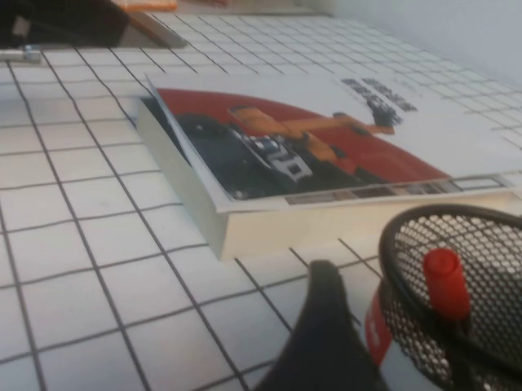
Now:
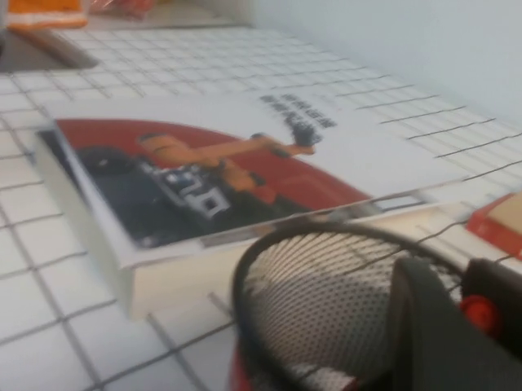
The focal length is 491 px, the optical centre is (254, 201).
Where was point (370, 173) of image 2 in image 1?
[448, 154]
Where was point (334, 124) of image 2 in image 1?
[414, 109]
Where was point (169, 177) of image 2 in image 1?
[257, 144]
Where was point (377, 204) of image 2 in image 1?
[456, 183]
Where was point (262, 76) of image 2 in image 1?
[341, 63]
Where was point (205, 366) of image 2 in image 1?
[285, 306]
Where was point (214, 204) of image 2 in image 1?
[298, 170]
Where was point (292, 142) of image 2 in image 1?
[372, 122]
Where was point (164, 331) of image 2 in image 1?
[249, 274]
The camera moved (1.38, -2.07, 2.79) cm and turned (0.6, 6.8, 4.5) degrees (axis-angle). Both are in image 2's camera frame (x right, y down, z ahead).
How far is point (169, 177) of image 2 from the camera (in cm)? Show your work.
In image 1: (257, 144)
Lens distortion: small
With the camera's turn undone = (257, 144) rotated by (-0.6, -6.8, -4.5) degrees = (194, 151)
Parallax in y = 151 - 177 = -26 px
Pixels from centre = 151 - 201 = -50 px
Depth = (focal length * move down - pixels from centre * move ahead) / parallax = (491 * (-2.07) - (-50) * 2.79) / (-26) = (-1016.37 - (-139.5)) / (-26) = -876.87 / (-26) = 33.7 cm
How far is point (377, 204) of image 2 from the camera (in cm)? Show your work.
In image 1: (456, 183)
Lens distortion: small
With the camera's turn undone = (456, 183) rotated by (-0.6, -6.8, -4.5) degrees = (389, 176)
Parallax in y = 176 - 204 = -28 px
Pixels from centre = 176 - 201 = -25 px
Depth = (focal length * move down - pixels from centre * move ahead) / parallax = (491 * (-2.07) - (-25) * 2.79) / (-28) = (-1016.37 - (-69.75)) / (-28) = -946.62 / (-28) = 33.8 cm
